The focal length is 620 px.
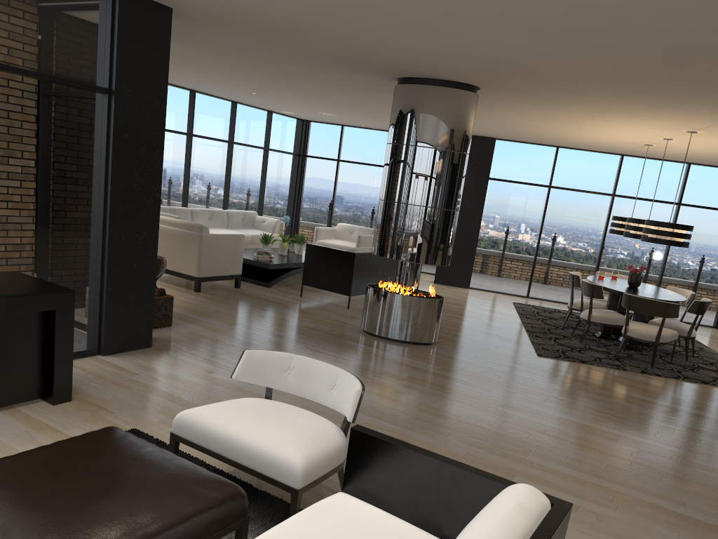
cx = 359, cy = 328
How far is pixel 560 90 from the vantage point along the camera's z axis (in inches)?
231

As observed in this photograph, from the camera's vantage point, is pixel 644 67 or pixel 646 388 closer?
pixel 644 67

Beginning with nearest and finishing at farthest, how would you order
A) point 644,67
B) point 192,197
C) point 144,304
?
point 644,67, point 144,304, point 192,197

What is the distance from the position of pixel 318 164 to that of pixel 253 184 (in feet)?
5.46

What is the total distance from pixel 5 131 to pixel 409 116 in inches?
147

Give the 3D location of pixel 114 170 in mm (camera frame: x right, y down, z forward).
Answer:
(-1852, -1201, 4691)

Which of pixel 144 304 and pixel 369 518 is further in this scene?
pixel 144 304

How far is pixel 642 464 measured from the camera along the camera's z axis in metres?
4.33

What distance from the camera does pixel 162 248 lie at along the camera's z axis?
26.7ft

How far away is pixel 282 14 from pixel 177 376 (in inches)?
110

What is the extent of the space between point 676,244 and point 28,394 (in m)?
6.86

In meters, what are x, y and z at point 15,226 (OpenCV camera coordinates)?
(-2.36, -0.70, 4.25)

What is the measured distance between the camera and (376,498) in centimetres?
228

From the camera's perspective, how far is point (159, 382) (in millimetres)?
4603

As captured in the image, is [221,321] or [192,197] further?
[192,197]

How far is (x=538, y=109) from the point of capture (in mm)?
7213

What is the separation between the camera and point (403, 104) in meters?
6.37

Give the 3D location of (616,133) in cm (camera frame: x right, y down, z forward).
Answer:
(345, -261, 828)

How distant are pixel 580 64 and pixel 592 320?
13.0 ft

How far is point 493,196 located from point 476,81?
5.41m

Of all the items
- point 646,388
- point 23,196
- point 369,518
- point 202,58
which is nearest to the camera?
point 369,518

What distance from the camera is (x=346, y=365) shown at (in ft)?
18.7

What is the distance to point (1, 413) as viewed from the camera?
3.73 metres
